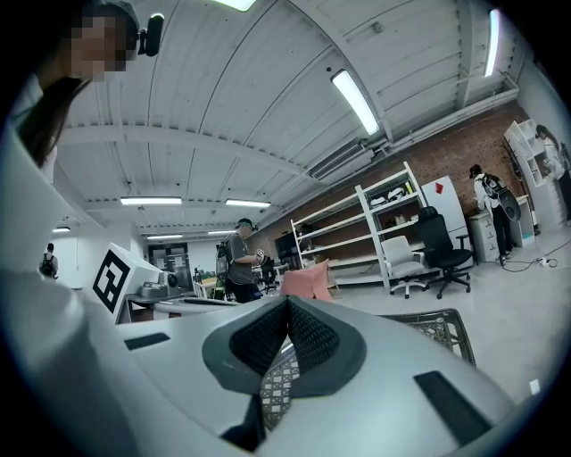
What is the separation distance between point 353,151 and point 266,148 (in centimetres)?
172.0

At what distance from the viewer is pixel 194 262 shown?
450.3 cm

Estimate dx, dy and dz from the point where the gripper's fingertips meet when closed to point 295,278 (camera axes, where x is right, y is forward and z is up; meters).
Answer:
(0.101, 1.368, -0.501)

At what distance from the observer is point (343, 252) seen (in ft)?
10.832

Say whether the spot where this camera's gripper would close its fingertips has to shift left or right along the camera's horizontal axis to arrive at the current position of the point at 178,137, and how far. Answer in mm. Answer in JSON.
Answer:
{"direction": "left", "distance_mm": 1436}

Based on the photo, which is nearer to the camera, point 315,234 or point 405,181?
point 405,181

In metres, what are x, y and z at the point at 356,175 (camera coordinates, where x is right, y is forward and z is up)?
(1.729, 3.039, 1.350)

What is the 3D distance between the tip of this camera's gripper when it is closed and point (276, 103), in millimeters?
2152

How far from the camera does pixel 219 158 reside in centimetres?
209.4

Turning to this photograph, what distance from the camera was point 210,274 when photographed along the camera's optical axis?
3155 mm

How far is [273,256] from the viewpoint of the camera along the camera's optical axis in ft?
16.764

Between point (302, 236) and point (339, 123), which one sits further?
point (302, 236)

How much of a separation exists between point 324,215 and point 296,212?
127.2 cm

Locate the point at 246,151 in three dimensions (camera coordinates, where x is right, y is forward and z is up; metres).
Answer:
(-0.674, 2.000, 1.289)

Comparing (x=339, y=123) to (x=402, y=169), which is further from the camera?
(x=402, y=169)

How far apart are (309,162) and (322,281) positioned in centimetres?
246.3

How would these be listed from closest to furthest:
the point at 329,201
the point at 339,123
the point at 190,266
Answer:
the point at 339,123 → the point at 329,201 → the point at 190,266

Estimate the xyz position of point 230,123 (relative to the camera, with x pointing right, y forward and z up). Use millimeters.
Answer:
(-799, 1529, 1486)

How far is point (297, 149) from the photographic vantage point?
2.368 m

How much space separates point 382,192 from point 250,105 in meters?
2.992

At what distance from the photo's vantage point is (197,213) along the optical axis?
12.355ft

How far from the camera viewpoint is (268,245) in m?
5.467

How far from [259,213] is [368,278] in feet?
13.059

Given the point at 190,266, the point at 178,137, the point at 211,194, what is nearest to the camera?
the point at 178,137

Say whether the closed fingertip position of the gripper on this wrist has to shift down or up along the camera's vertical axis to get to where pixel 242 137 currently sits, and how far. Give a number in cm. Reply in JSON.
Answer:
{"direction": "up", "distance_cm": 150.1}

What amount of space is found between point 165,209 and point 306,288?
4.113m

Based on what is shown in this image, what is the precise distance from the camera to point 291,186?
3.592m
